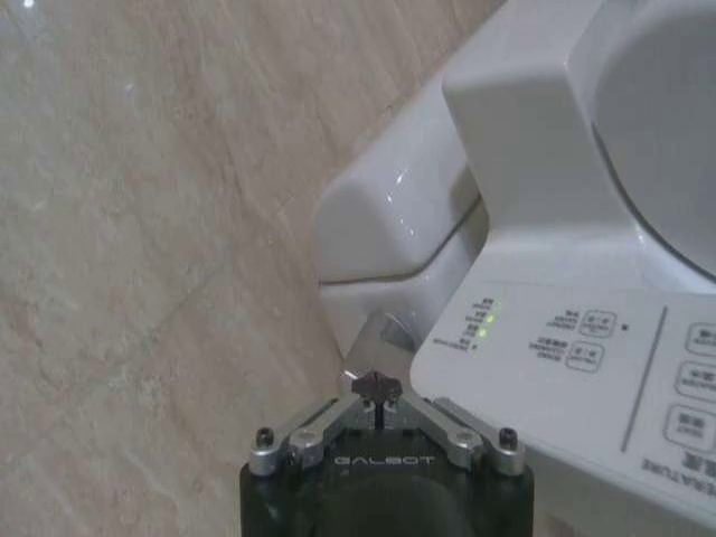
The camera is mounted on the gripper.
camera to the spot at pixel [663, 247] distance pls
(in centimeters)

17.0cm

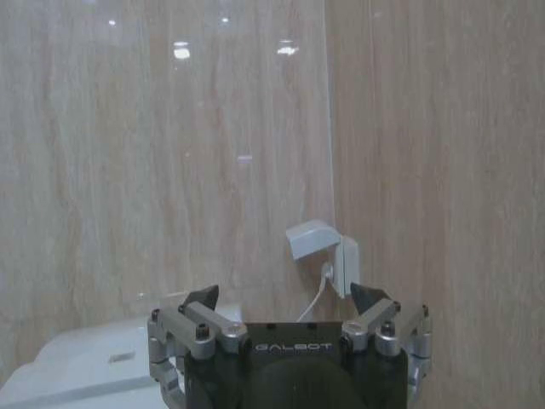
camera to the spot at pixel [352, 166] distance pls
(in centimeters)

60.0cm

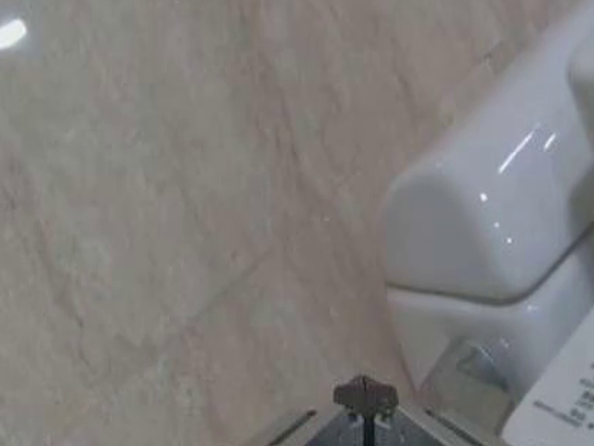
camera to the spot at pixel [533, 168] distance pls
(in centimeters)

24.8cm

